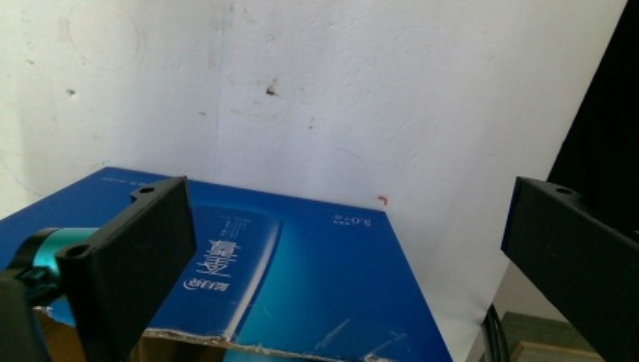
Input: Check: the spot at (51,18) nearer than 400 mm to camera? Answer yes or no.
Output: Yes.
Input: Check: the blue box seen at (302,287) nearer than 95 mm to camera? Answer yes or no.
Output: No.
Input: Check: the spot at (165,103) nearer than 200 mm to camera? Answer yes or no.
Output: No.
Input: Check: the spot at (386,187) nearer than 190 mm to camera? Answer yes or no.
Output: No.
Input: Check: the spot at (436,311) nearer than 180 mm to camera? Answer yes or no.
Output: No.
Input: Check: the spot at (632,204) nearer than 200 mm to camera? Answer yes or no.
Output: No.
